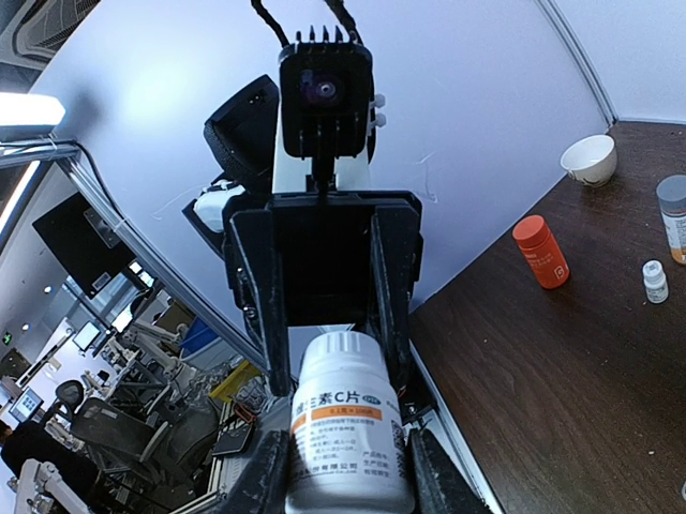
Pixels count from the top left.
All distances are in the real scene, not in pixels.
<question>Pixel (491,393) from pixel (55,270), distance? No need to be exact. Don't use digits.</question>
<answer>Four hundred sixty-five centimetres</answer>
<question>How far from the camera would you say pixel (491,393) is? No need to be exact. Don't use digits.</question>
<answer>Forty-four centimetres</answer>
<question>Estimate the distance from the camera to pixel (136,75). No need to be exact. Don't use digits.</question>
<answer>Fifty-six centimetres</answer>
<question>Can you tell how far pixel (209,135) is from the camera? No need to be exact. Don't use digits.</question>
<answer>Twenty-three centimetres</answer>
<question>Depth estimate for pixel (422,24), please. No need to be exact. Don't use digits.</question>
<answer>Sixty-one centimetres</answer>
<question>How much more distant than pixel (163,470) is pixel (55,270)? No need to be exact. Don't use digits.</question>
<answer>One hundred eighty-five centimetres</answer>
